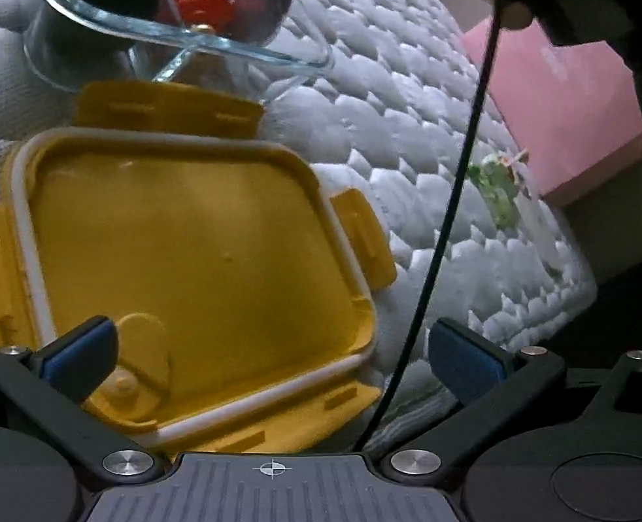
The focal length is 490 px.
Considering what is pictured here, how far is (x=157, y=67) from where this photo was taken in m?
0.219

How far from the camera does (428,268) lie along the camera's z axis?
1.141 feet

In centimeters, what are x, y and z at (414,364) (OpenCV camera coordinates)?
(5.9, 6.5, 29.9)

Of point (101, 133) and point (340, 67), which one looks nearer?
point (101, 133)

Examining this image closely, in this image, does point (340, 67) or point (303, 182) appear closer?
point (303, 182)

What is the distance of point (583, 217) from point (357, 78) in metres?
0.588

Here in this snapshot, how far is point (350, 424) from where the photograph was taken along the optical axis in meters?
0.243

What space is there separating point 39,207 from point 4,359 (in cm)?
10.1

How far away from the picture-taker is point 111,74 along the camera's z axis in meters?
0.214

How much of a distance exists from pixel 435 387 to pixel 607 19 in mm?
238

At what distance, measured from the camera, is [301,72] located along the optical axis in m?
0.260

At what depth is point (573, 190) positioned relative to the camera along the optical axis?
719 millimetres

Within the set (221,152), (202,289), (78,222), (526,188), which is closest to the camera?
(78,222)

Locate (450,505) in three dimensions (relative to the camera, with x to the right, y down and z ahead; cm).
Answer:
(1.8, 3.3, 5.8)

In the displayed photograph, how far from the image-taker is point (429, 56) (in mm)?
615

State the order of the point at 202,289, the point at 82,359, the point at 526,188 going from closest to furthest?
the point at 82,359, the point at 202,289, the point at 526,188

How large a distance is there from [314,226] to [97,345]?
0.177 metres

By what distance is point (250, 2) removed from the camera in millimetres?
251

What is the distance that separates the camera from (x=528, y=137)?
2.351 ft

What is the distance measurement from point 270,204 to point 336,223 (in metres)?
0.045

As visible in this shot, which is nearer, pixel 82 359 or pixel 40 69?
pixel 82 359

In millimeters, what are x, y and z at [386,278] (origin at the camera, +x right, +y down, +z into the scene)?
(39, 11, 289)

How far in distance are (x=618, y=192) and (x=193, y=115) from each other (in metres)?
0.801
